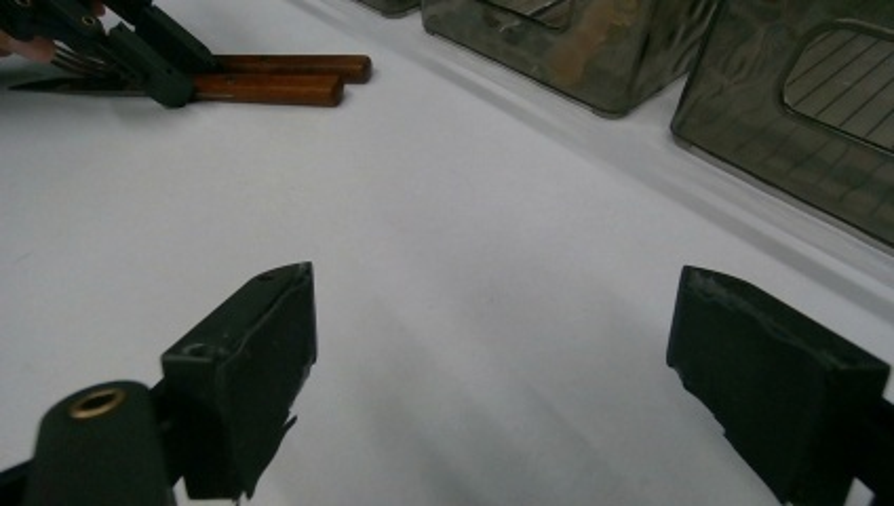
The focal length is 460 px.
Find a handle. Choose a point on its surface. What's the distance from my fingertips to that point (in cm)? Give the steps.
Where the fingertips would meet: pixel (482, 288), depth: about 11.2 cm
Handle: pixel (256, 89), depth: about 23.8 cm
Ahead = object depth - fingertip depth = 23.8 - 11.2 = 12.6 cm
Right of the fingertips: about -10.8 cm
Down from the fingertips: about -9.4 cm
Straight-line distance = sqrt(ahead^2 + right^2 + down^2) = sqrt(12.6^2 + (-10.8)^2 + (-9.4)^2) = 19.1 cm
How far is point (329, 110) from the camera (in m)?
0.234
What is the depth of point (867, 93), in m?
0.140
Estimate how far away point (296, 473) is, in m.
0.122
